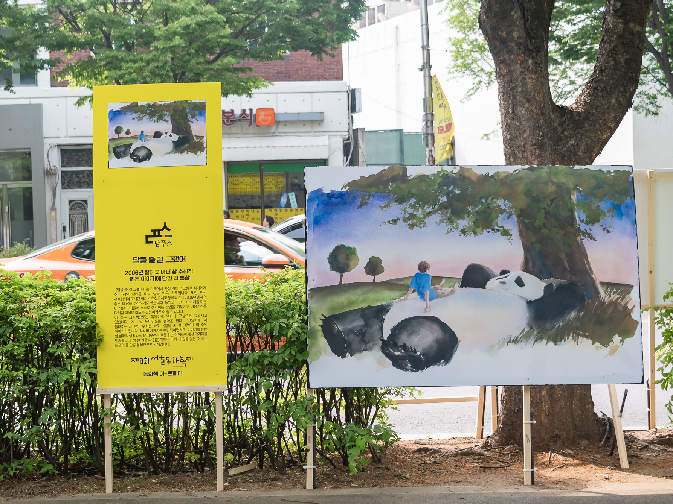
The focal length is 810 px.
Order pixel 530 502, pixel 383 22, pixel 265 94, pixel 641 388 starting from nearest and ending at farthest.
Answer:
pixel 530 502 → pixel 641 388 → pixel 265 94 → pixel 383 22

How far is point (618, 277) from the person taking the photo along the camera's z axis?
545cm

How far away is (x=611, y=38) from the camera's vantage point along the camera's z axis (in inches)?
255

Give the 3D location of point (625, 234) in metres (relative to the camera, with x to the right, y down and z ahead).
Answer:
(1.93, -0.11, 5.50)

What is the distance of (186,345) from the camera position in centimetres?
525

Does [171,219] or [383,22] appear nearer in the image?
[171,219]

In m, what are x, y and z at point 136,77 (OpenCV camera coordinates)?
(-4.69, -4.08, 18.81)

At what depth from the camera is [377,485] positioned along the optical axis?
214 inches

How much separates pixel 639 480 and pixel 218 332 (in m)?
2.99

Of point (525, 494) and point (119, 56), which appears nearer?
point (525, 494)

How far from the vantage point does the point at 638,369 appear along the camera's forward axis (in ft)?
17.7

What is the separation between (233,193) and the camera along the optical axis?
88.1 feet

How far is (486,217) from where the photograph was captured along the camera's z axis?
5386 millimetres

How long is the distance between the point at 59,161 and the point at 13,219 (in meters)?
2.44

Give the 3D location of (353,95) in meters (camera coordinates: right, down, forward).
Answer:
(0.58, -5.37, 27.93)

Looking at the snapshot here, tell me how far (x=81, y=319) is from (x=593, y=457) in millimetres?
3778

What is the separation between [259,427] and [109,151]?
212cm

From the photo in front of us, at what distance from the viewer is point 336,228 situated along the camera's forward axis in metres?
5.29

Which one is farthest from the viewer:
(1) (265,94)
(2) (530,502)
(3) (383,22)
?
(3) (383,22)

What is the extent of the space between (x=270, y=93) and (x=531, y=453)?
71.9 feet

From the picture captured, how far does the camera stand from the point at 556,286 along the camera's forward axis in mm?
5379

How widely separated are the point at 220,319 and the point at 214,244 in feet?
1.62
